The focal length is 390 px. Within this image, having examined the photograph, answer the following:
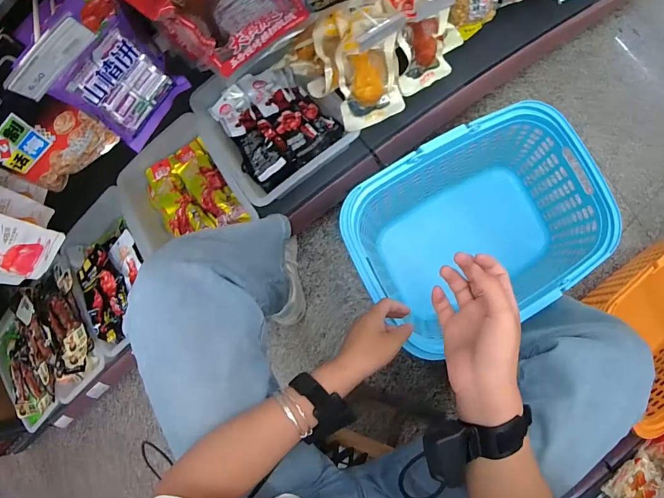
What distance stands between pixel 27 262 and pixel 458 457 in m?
0.599

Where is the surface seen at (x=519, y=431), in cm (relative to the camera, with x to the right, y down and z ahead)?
(15.7, 15.9, 28.1)

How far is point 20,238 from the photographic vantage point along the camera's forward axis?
41.2cm

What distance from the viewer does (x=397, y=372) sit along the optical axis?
0.806 meters

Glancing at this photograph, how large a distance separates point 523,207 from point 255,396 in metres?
0.676

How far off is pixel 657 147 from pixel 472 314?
0.914 meters

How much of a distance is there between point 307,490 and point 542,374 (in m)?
0.317

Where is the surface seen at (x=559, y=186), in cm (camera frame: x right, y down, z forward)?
(44.1, -12.2, 66.1)

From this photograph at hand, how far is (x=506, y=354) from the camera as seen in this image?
0.281m

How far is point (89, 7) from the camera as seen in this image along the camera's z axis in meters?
0.272

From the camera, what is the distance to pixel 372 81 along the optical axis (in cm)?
59.2

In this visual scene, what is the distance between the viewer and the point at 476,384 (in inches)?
11.43

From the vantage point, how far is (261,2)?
14.79 inches

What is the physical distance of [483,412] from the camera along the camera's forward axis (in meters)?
0.285

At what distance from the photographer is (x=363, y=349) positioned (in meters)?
0.425

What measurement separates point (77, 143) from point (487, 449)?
1.917ft

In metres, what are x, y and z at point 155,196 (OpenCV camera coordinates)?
(-0.390, -0.112, 0.788)
